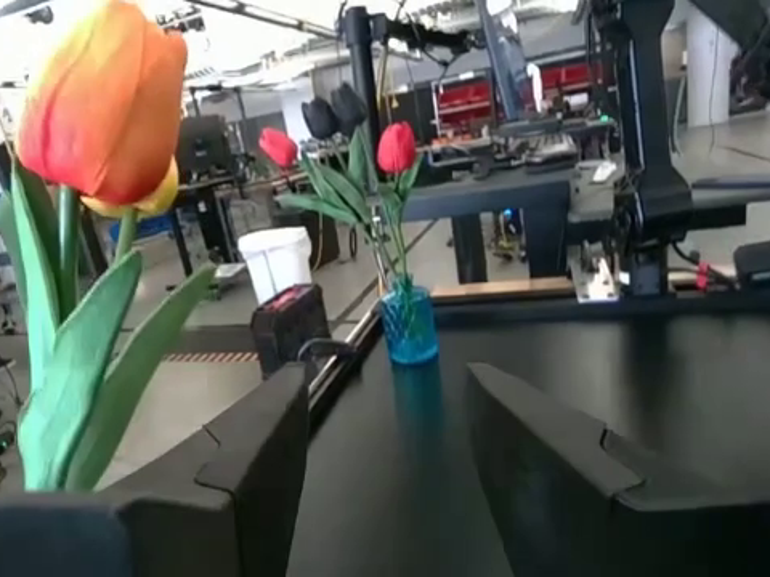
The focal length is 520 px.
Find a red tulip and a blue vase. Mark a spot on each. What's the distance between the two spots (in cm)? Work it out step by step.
Red tulip: pixel (395, 157), depth ≈ 46.9 cm
Blue vase: pixel (406, 305), depth ≈ 62.1 cm
Difference across the image ≈ 14.0 cm
Depth difference = 62.1 - 46.9 = 15.2 cm
Straight-line distance = √(difference across the image² + depth difference²) = √(14.0² + 15.2²) = 20.7 cm
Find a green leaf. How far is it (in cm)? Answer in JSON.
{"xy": [342, 215], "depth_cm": 60.2}
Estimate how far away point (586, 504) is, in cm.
6.3
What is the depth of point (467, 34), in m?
1.222
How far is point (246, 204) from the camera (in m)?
4.688
